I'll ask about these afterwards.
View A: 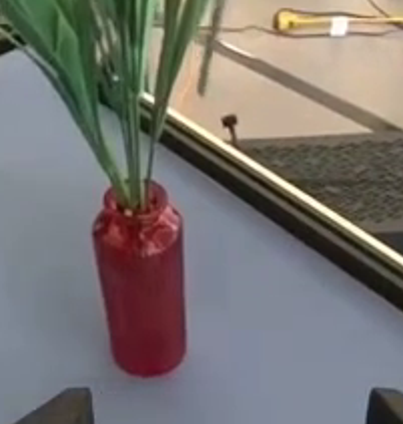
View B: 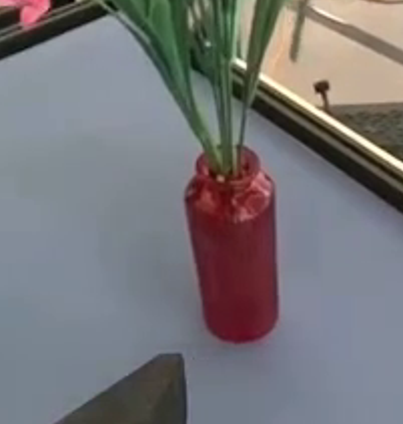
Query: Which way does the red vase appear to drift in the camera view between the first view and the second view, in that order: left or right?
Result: Right.
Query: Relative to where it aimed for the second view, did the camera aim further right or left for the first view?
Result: Right.
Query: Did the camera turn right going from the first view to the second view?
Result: No.
